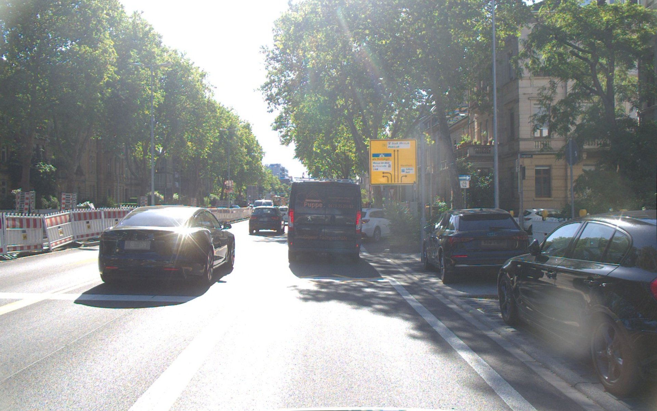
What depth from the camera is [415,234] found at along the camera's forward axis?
19846 millimetres

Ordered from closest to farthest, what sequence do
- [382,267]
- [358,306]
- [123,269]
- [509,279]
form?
1. [509,279]
2. [358,306]
3. [123,269]
4. [382,267]

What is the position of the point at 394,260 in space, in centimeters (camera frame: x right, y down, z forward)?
(180, 165, 1635)

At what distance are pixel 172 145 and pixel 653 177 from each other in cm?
5895

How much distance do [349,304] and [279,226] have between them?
66.9 feet

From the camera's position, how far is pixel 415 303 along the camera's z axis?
888 centimetres

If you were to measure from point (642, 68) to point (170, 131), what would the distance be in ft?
175

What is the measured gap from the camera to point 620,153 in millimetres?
19660

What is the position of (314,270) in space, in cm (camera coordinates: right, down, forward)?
(-47, 155, 1322)

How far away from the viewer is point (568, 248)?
18.8 feet

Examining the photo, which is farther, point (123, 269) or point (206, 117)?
point (206, 117)

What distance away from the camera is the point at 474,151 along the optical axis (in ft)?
132

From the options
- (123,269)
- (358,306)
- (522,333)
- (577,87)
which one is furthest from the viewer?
(577,87)

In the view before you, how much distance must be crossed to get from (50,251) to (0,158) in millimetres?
45077

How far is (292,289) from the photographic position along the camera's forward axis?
10.1m

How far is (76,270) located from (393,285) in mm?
6978

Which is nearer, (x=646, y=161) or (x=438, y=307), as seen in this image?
(x=438, y=307)

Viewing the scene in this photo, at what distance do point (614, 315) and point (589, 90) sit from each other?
860 inches

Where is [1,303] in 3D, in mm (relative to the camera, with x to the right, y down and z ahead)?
(-4902, 1428, 8140)

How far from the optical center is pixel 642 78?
2327 cm

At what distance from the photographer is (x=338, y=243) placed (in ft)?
48.1

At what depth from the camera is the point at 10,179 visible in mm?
55832

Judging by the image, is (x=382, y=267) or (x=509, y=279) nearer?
(x=509, y=279)
